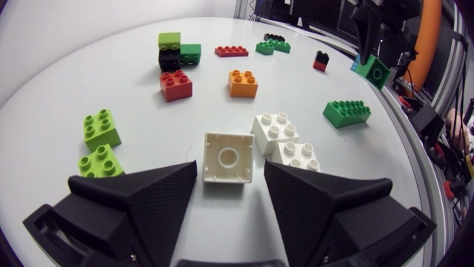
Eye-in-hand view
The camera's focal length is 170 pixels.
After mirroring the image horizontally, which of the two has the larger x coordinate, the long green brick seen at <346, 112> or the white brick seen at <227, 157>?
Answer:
the white brick
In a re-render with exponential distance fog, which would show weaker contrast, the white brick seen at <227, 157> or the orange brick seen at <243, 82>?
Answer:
the orange brick
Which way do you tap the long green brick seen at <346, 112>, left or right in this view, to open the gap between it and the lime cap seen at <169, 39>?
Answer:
right
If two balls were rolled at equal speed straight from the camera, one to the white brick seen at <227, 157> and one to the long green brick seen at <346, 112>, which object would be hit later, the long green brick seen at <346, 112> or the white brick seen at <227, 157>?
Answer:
the long green brick
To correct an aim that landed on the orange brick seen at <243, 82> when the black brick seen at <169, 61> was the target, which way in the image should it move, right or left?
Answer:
left
